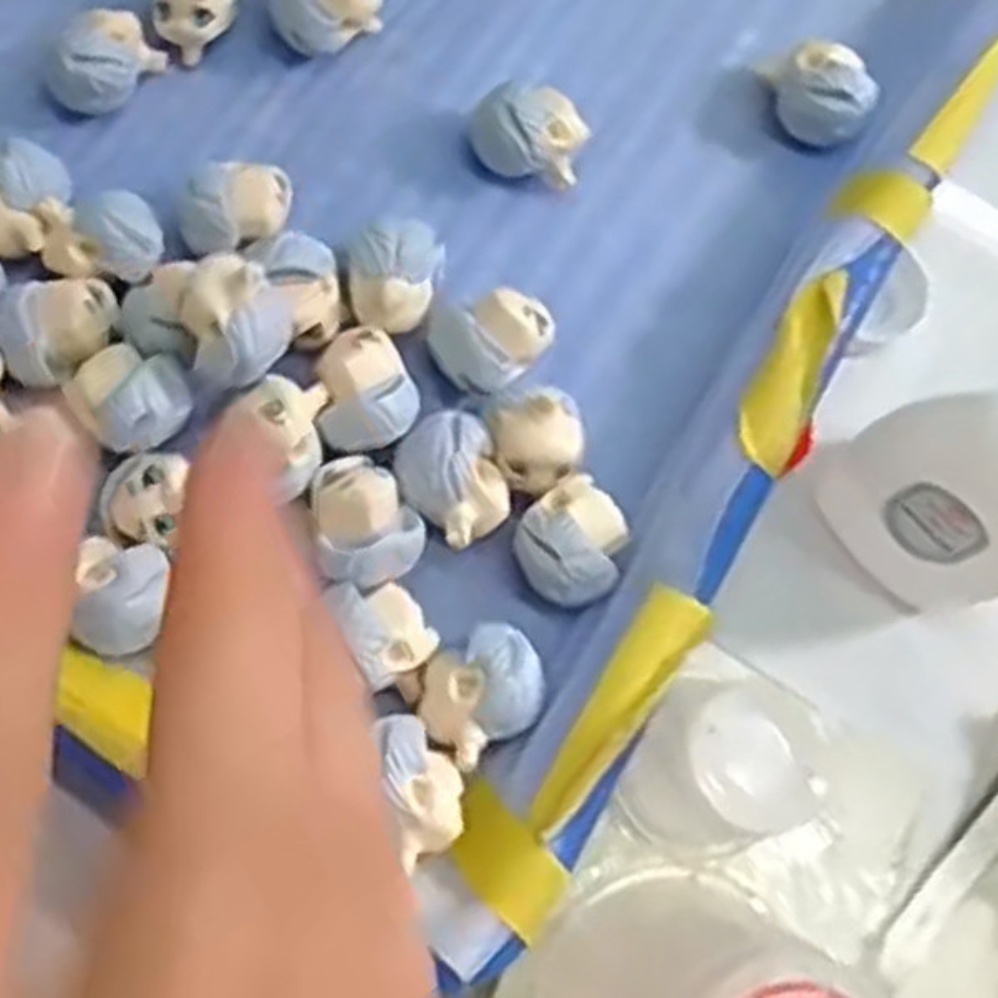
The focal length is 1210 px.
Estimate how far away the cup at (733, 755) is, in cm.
24.2
